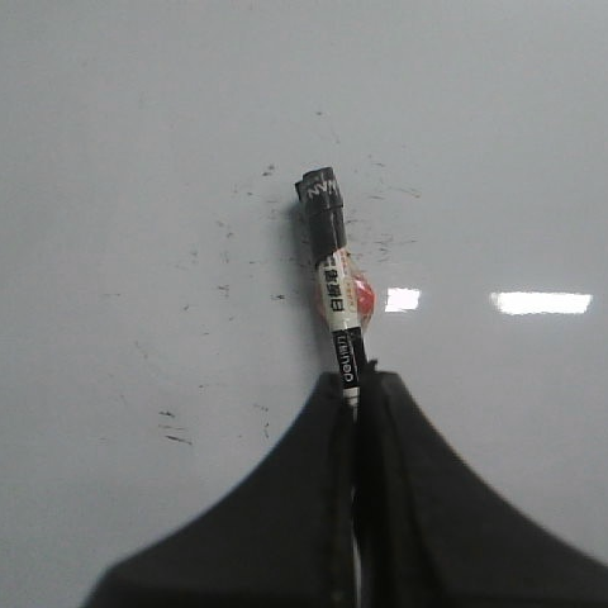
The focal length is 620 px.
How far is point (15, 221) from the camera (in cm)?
32.6
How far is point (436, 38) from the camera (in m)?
0.34
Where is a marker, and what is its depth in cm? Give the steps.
Pixel: (317, 190)
Opposite edges: (320, 291), (353, 283)
Apparent size = √((353 − 320)² + (291 − 283)²) = 34 px
True size ≈ 1.7 cm
Depth = focal length × true size / apparent size = 620 × 1.7 / 34 = 31.0 cm
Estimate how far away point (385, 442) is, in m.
0.09
